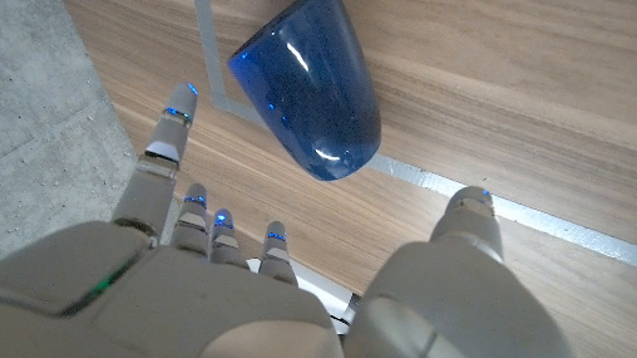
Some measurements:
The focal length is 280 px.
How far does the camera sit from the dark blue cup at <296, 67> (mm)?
The dark blue cup at <296, 67> is at a depth of 167 mm.
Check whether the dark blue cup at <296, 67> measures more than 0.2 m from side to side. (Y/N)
N
